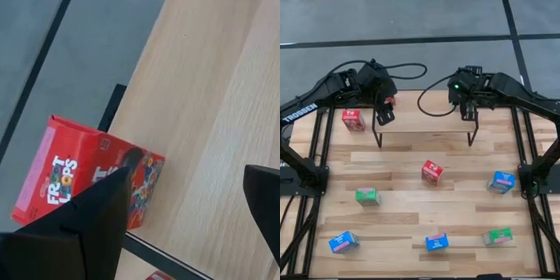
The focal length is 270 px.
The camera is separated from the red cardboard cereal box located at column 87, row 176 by 6 inches.
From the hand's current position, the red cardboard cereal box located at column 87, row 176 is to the left.
